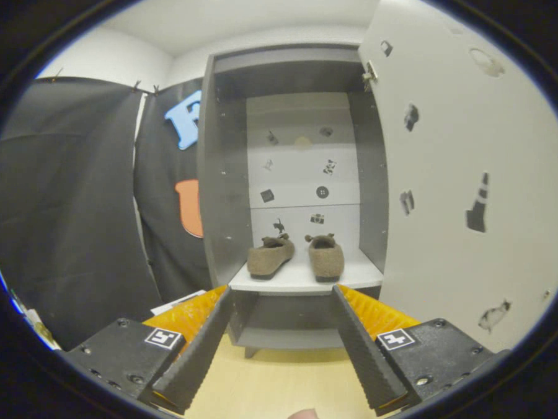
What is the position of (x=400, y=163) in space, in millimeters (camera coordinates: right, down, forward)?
(198, -88, 284)

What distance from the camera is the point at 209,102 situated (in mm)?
348

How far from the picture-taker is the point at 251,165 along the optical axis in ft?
2.07

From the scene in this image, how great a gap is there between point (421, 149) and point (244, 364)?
707 millimetres

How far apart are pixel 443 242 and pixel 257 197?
1.748 feet

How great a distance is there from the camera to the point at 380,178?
40.5cm

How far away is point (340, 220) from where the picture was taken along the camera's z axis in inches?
23.72

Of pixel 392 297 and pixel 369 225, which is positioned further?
pixel 369 225

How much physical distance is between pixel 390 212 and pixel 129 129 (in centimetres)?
122.8

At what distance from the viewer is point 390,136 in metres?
0.30

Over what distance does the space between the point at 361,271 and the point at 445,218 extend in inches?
11.38

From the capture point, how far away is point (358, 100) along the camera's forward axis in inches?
17.98

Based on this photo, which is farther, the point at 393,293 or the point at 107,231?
the point at 107,231

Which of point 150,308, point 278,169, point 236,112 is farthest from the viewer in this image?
point 150,308

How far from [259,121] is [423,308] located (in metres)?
0.70

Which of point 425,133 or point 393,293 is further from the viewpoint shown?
point 393,293

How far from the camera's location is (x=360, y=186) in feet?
1.87

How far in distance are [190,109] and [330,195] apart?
857 millimetres

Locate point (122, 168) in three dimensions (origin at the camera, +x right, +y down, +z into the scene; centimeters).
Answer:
(-79.3, -24.7, 78.6)

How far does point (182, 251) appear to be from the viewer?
86.2 centimetres

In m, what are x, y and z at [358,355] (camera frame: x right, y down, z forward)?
(0.041, 0.086, 0.072)

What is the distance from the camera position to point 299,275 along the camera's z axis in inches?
17.45

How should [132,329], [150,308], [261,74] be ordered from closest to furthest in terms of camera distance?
1. [132,329]
2. [261,74]
3. [150,308]
